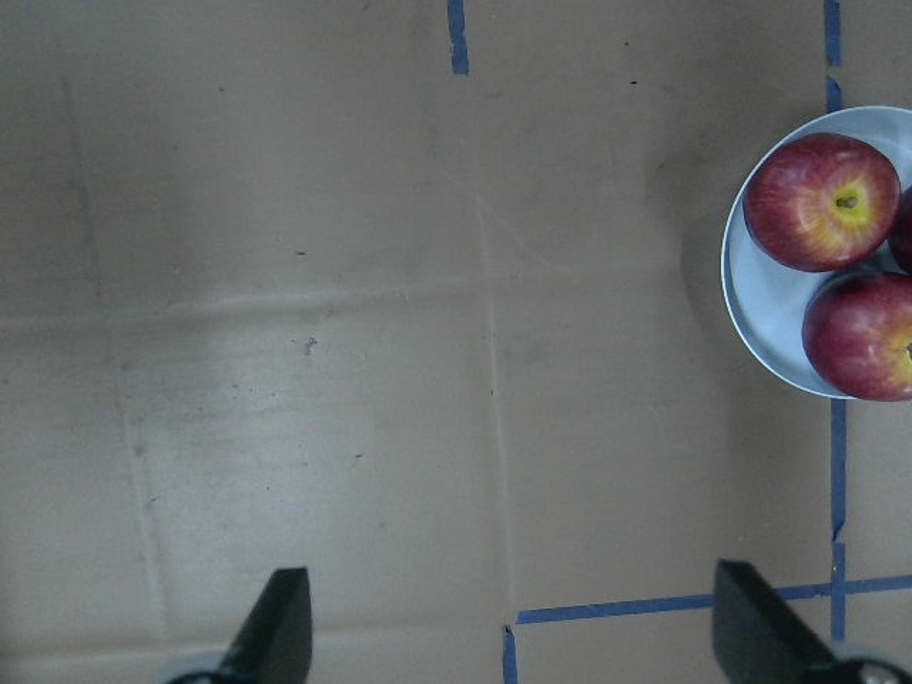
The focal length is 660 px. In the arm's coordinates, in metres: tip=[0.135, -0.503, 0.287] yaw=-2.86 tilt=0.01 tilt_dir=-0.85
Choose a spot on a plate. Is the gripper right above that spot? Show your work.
Plate: at (767, 295)
Where the gripper would land: (481, 394)
Offset right in the image ~ 0.188 m
Offset up in the image ~ 0.064 m
Image right, in the arm's axes = (cos(yaw), sin(yaw)) = (cos(-2.86), sin(-2.86)) = (-0.961, -0.278)
Image up, in the arm's axes = (-sin(yaw), cos(yaw)) = (0.278, -0.961)
Move = offset right * image right + offset up * image up = 0.188 * (-0.961, -0.278) + 0.064 * (0.278, -0.961) = (-0.163, -0.114) m
New position = tip + move = (0.135, -0.503) + (-0.163, -0.114) = (-0.028, -0.617) m
Length of the move = sqrt((-0.163)**2 + (-0.114)**2) = 0.199 m
Lined up (within 0.02 m)? 0.199 >= 0.02, so no
